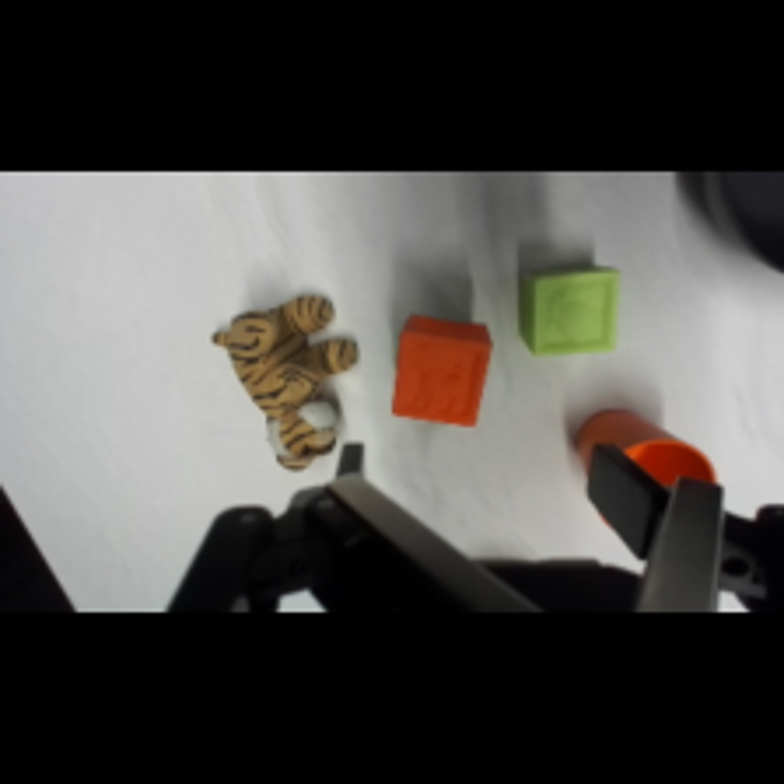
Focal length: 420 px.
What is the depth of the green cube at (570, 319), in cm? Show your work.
Physical size ≈ 5.2 cm
Endpoints: (570, 274), (570, 351)
Apparent size = 351 - 274 = 77 px
Distance from the camera = focal length · physical size / apparent size = 420 · 5.2 / 77 = 28.4 cm
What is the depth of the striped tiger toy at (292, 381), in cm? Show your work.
Physical size ≈ 8.5 cm
Endpoints: (258, 399), (354, 349)
Apparent size = √((354 - 258)² + (399 - 349)²) = 108 px
Distance from the camera = focal length · physical size / apparent size = 420 · 8.5 / 108 = 33.1 cm
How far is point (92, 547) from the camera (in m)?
0.463
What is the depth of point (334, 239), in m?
0.334
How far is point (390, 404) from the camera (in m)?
0.373
